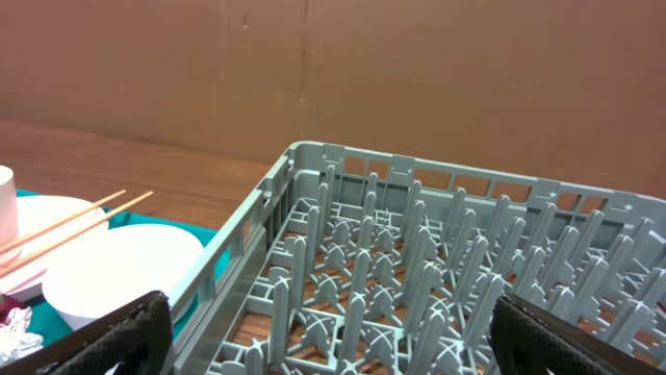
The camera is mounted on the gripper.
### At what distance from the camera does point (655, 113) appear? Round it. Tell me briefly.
51 centimeters, roughly.

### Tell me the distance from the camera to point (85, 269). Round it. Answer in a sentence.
Point (85, 269) sits about 27 centimeters away.

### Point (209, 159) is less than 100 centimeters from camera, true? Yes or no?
Yes

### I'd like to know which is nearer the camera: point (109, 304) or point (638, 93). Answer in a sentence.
Point (109, 304) is nearer.

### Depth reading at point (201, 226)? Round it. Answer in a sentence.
It's roughly 44 centimeters from the lens.

